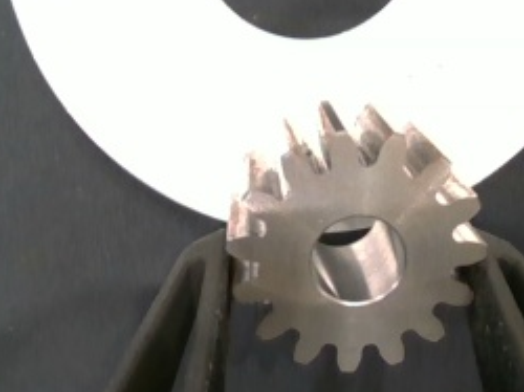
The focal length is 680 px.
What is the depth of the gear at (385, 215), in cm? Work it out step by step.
Actual size ≈ 3.5 cm
Edges: (270, 305), (449, 166)
Apparent size = √((449 - 270)² + (305 - 166)²) = 227 px
Depth = focal length × actual size / apparent size = 680 × 3.5 / 227 = 10.5 cm
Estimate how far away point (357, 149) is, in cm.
10.0
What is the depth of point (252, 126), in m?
0.153
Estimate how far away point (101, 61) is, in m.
0.154
